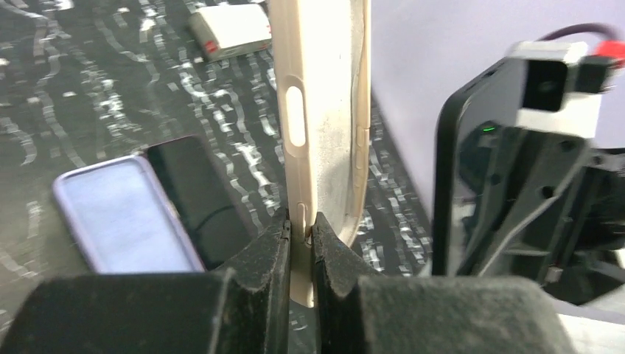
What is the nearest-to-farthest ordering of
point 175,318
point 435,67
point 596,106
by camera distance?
point 175,318
point 596,106
point 435,67

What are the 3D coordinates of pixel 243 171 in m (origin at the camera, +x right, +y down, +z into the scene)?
(-0.078, -0.011, 0.392)

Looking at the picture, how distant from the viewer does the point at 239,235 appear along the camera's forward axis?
1.154 feet

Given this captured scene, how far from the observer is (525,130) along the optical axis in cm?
21.2

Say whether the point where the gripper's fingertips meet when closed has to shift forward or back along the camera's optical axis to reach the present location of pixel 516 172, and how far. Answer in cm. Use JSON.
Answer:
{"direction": "forward", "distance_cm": 5.0}

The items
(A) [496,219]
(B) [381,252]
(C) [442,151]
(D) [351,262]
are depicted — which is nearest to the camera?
(D) [351,262]

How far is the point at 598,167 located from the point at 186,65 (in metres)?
0.40

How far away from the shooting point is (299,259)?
123 millimetres

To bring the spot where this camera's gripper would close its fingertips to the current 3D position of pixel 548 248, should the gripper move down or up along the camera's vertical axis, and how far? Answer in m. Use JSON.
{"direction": "down", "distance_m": 0.025}

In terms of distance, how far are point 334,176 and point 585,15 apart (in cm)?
59.3

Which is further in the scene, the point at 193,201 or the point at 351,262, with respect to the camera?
the point at 193,201

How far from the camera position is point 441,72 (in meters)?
0.64

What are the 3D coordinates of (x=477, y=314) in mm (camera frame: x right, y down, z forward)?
(17, 13, 32)

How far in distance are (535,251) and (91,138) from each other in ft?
1.17

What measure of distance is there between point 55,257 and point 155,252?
0.07 metres

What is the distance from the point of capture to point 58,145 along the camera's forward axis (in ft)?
0.87

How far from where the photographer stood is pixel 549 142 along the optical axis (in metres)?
0.20

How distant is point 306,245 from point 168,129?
0.904ft

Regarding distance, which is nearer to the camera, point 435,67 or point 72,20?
point 72,20

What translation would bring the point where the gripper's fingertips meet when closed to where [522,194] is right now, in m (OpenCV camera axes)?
(0.130, -0.009, 0.038)

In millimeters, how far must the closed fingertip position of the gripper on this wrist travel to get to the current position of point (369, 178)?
452

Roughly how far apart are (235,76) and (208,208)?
19.4 centimetres

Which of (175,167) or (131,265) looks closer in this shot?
(131,265)

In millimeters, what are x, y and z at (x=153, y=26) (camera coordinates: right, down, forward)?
(-177, -177, 365)

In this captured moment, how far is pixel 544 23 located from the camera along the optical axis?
1.703 feet

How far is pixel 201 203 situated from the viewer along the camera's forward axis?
13.10 inches

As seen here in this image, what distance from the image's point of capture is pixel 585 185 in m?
0.20
